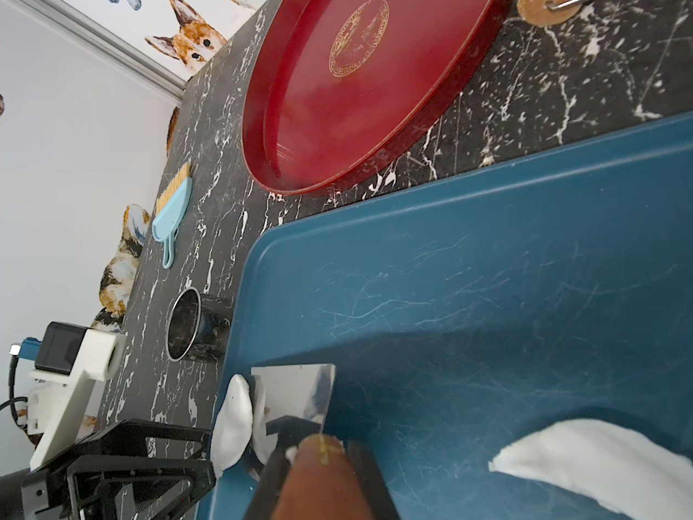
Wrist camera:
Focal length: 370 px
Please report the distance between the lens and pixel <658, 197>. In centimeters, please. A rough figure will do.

around 15 centimeters

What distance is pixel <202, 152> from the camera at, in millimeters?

around 554 millimeters

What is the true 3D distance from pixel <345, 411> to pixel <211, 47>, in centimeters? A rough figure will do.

around 70 centimeters

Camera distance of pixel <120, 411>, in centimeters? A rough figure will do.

around 50 centimeters

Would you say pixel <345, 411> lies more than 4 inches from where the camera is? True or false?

true

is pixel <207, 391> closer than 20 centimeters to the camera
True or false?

false

